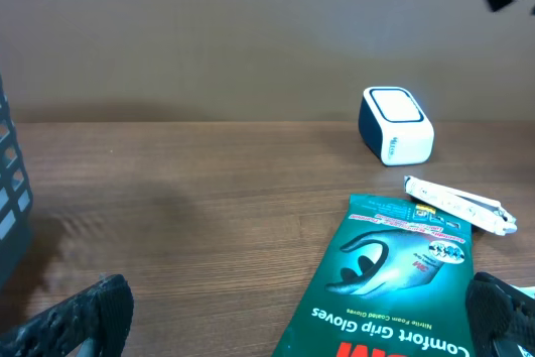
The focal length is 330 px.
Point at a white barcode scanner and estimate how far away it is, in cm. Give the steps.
Position in the image: (395, 126)
Endpoints: (359, 126), (431, 126)
Apparent size = 431 - 359 = 72 px
True size ≈ 11.2 cm
Depth = focal length · true size / apparent size = 330 · 11.2 / 72 = 51.3 cm
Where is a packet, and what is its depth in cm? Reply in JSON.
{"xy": [382, 310], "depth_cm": 25.5}
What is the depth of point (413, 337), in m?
0.23
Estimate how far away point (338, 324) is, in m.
0.25
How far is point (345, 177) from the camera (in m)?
0.46
